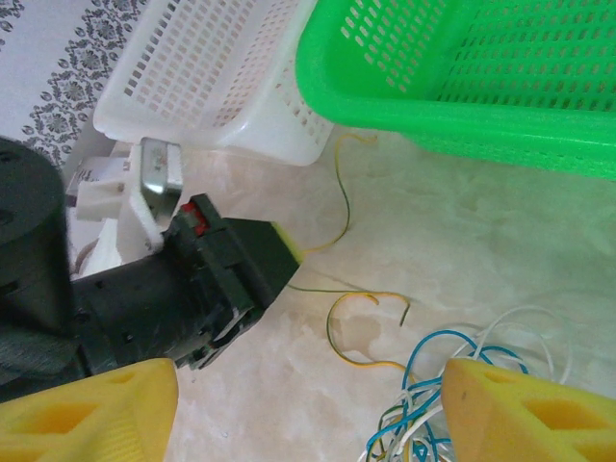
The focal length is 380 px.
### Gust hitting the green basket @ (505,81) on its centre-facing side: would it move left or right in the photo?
Right

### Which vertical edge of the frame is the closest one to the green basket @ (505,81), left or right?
Right

